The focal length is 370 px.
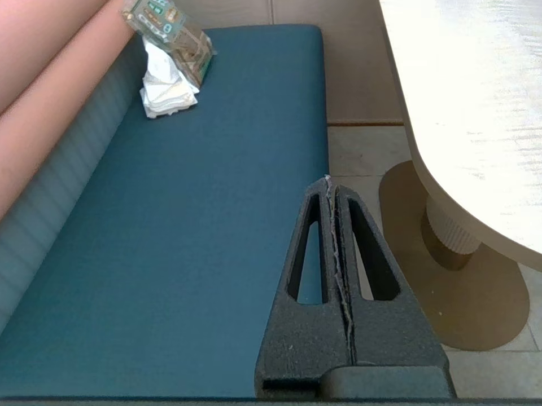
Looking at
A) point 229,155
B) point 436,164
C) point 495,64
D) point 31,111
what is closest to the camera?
point 436,164

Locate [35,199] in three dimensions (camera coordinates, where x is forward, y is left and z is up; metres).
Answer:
(0.677, 0.415, 0.006)

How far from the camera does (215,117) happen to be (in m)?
0.943

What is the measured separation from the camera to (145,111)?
37.20 inches

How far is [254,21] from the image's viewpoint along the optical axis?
4.416 ft

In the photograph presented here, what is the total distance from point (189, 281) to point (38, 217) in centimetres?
30.4

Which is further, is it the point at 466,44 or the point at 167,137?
the point at 167,137

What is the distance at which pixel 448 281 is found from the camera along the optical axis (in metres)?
1.023

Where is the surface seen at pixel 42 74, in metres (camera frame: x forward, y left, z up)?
(0.661, 0.391, 0.221)

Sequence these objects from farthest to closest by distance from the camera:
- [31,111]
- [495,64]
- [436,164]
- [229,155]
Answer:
[229,155] > [31,111] > [495,64] > [436,164]

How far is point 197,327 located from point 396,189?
94.0 centimetres

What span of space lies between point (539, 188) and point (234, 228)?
49.1 cm

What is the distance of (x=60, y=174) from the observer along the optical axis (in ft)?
2.435

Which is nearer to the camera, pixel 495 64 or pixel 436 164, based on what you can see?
pixel 436 164

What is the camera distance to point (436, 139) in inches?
14.72

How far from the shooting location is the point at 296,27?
1.265 meters

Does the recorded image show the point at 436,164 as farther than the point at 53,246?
No

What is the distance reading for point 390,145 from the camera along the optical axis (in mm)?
1541

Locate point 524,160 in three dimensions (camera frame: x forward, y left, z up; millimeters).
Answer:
(346, -248, 42)

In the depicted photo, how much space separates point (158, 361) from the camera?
21.49 inches

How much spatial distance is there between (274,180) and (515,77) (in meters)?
0.456

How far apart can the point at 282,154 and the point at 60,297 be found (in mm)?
498

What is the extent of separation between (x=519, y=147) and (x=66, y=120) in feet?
2.321
